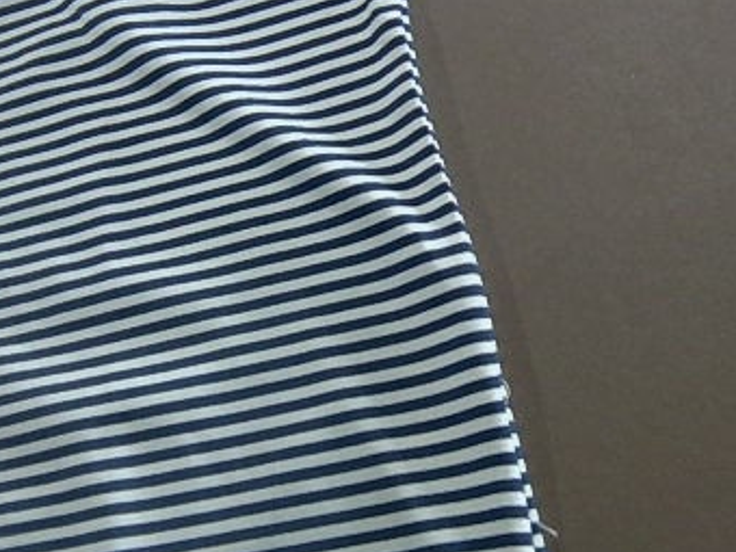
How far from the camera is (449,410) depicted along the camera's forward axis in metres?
0.263

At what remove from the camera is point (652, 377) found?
9.84 inches

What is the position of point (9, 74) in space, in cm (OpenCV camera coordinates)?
(-11.7, -6.6, 34.7)

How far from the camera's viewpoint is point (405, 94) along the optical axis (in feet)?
0.963

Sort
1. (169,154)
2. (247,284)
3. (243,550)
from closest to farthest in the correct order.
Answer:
(243,550), (247,284), (169,154)

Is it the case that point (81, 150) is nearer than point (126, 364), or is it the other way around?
point (126, 364)

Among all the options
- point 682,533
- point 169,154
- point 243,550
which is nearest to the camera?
point 682,533

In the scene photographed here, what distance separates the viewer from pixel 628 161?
0.270m

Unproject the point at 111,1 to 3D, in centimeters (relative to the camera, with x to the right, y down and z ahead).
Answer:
(-8.2, -8.9, 33.6)

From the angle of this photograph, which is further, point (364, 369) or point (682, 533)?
point (364, 369)

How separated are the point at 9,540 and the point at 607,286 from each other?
0.180m

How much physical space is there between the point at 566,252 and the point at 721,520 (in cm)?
8.1

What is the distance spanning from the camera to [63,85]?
338mm

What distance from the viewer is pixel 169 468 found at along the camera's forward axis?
0.285 m

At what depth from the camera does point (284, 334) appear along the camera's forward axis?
11.30 inches

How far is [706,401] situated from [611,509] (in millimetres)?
36

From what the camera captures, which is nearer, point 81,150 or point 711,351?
point 711,351

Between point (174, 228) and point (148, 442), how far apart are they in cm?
6.4

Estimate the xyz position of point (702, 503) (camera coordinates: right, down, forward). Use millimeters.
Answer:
(81, 56, 237)

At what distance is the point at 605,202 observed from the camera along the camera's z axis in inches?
10.58

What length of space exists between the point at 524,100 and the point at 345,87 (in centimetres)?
5.6

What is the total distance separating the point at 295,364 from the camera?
11.13 inches

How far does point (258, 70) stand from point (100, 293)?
0.083 meters
